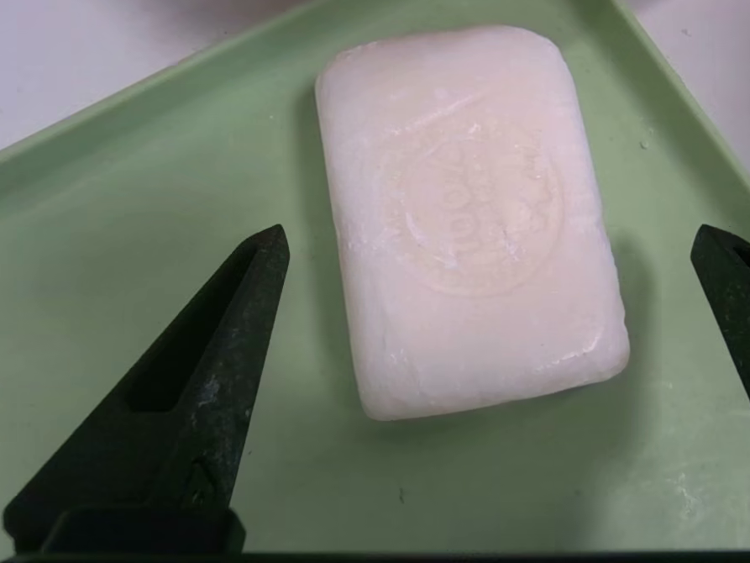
the white soap bar real width = 58 millimetres
the white soap bar measured length = 84 millimetres
depth at the white soap bar = 116 millimetres
real distance the white soap bar near [468, 218] to the green tray near [78, 294] = 101 millimetres
